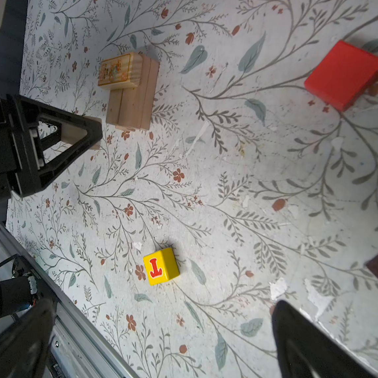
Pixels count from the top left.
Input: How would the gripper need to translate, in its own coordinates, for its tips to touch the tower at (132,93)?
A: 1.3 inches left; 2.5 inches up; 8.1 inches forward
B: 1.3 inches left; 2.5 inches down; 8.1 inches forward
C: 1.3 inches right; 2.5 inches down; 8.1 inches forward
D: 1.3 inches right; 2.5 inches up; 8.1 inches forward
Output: A: 1.3 inches left; 2.5 inches up; 8.1 inches forward
